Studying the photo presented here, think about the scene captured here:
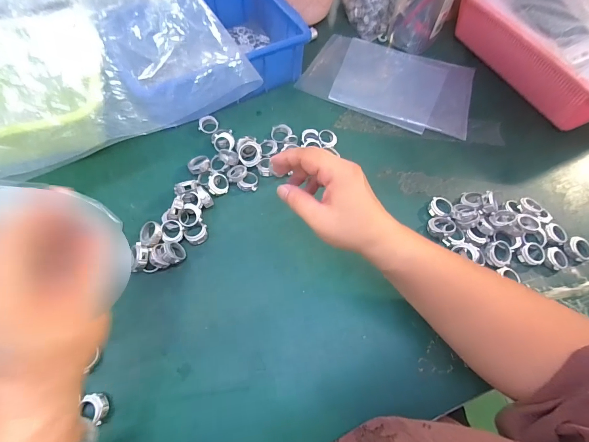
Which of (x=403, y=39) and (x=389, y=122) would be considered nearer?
(x=389, y=122)

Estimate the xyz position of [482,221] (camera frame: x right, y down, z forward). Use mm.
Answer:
(216, 1, 353)

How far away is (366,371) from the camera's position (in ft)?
0.98

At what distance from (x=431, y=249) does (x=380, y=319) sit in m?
0.10

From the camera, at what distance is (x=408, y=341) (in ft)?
1.01

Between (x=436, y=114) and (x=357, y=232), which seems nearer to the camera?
(x=357, y=232)

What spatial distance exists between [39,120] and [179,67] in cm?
15.8

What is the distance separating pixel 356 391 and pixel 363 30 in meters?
0.53

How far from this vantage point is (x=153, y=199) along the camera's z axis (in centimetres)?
37.8

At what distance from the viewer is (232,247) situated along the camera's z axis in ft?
1.15

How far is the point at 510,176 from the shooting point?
40.2 cm

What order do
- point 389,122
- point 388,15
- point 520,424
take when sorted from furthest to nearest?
point 388,15 > point 389,122 > point 520,424

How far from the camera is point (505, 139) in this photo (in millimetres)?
425

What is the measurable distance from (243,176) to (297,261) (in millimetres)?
125

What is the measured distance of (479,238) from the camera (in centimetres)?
34.8

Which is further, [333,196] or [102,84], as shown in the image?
[102,84]

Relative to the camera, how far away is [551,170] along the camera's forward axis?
0.41 metres

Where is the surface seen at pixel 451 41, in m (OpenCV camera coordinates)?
(0.261, -0.299, 0.511)

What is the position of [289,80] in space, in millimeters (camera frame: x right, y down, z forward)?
(-7, -208, 456)

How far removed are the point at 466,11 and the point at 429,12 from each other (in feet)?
0.21

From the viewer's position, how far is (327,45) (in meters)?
0.50

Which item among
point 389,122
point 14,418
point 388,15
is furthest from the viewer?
point 388,15

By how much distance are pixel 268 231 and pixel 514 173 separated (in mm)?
333
